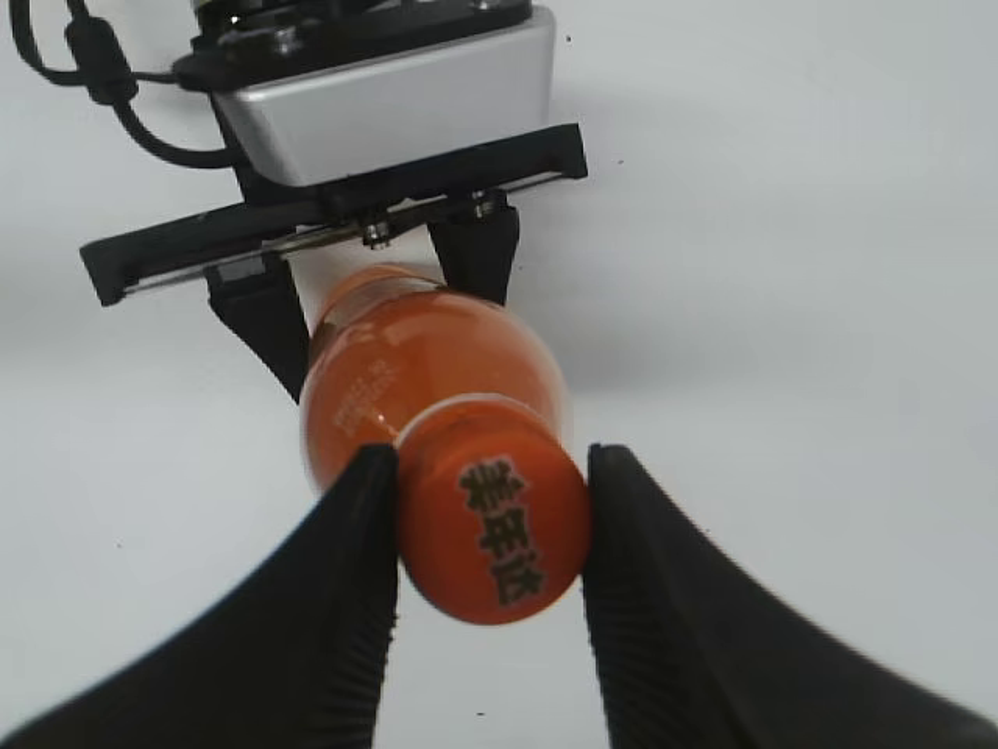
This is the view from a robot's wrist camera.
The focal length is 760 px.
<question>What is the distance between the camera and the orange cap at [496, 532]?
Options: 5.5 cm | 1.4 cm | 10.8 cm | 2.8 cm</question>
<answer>10.8 cm</answer>
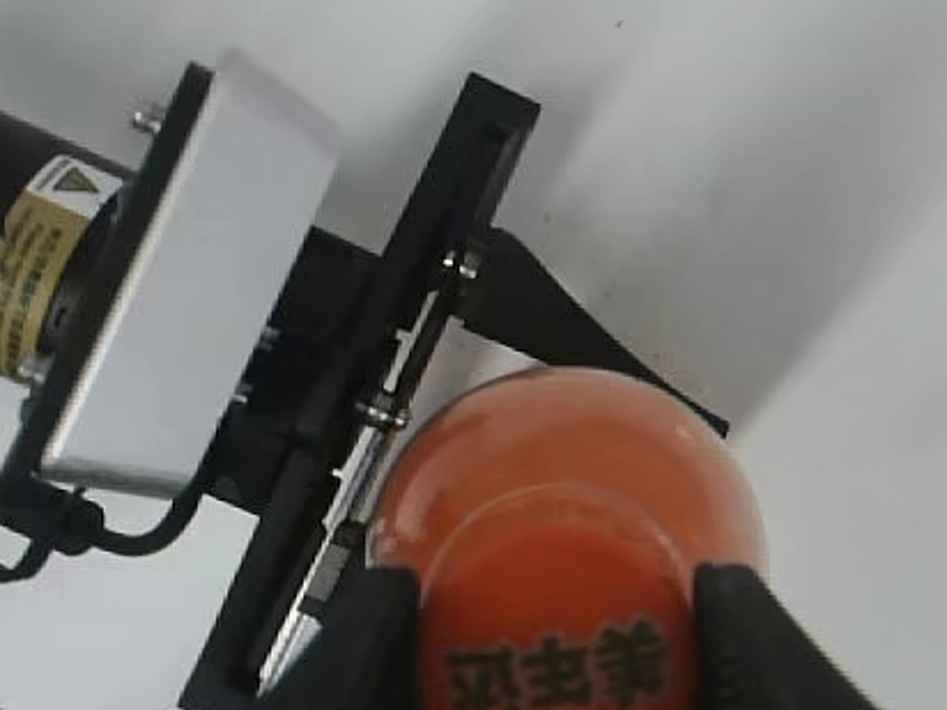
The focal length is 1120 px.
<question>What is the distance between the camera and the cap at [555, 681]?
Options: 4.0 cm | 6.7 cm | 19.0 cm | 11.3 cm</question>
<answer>11.3 cm</answer>
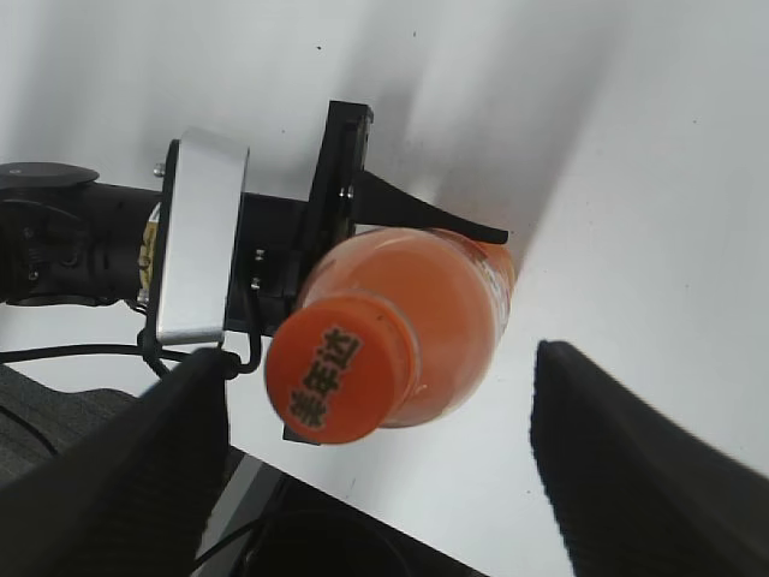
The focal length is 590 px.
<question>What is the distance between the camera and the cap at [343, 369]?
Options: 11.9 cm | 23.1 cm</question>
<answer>11.9 cm</answer>
